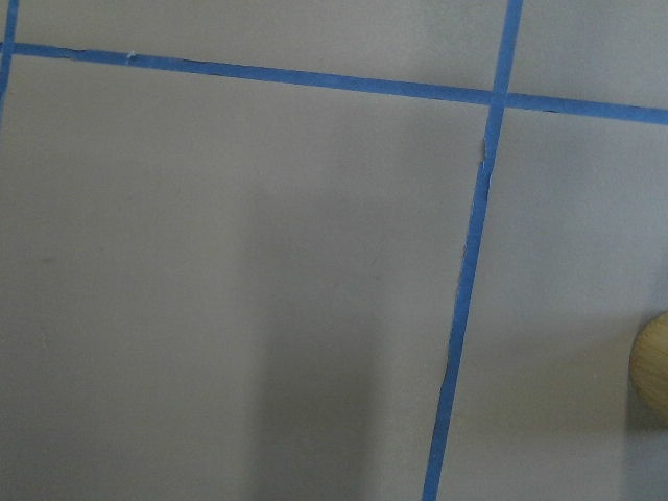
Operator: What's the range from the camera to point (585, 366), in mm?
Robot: 331 millimetres.
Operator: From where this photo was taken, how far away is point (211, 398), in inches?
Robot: 14.7 inches.
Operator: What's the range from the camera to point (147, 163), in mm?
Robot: 381 millimetres.
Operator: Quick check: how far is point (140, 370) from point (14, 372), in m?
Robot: 0.115 metres.
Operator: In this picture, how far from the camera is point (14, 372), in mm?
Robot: 401 millimetres.
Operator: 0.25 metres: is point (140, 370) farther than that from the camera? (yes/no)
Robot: Yes.
